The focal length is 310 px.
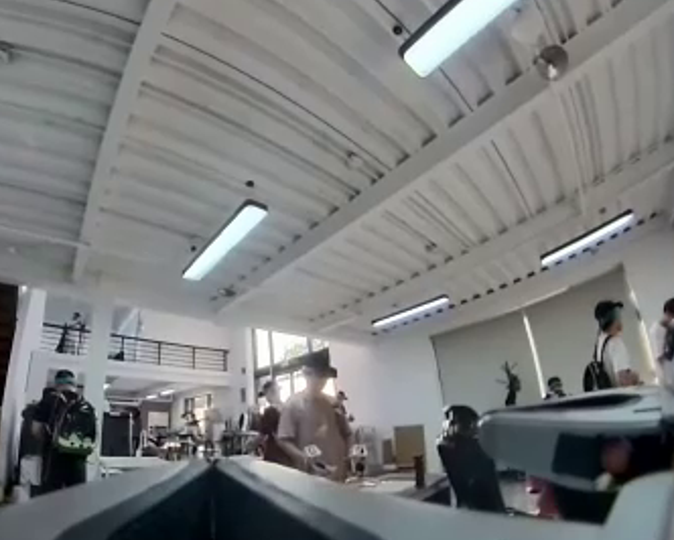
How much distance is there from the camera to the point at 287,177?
2285mm

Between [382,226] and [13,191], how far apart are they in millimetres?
3252

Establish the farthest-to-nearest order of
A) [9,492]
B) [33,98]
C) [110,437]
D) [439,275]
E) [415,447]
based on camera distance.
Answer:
[415,447]
[439,275]
[110,437]
[9,492]
[33,98]

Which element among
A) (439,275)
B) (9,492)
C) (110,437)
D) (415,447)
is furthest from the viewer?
(415,447)

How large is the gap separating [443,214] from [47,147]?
333.3 centimetres

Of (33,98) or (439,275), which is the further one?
(439,275)

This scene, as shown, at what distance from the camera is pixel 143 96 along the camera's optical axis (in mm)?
1382

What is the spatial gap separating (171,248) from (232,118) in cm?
152.0

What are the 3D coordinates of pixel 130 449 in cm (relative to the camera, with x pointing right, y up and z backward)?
(-213.6, -201.2, -246.9)

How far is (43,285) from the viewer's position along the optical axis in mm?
2235

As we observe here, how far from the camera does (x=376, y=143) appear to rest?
220.4 cm

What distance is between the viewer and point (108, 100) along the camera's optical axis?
1.313 metres

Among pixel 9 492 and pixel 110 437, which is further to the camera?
pixel 110 437

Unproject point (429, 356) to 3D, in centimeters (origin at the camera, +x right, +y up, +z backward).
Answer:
(174.8, -153.0, -578.6)

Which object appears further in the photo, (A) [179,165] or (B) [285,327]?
(B) [285,327]

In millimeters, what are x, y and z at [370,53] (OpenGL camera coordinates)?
(256, 1176, -1620)

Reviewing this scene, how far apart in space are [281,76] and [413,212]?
70.72 inches

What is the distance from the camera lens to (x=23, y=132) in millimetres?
1175

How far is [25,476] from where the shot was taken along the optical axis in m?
1.177

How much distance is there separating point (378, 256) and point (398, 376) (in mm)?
3250

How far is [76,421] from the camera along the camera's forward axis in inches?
57.90

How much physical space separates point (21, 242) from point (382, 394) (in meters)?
6.351

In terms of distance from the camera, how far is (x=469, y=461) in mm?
1544
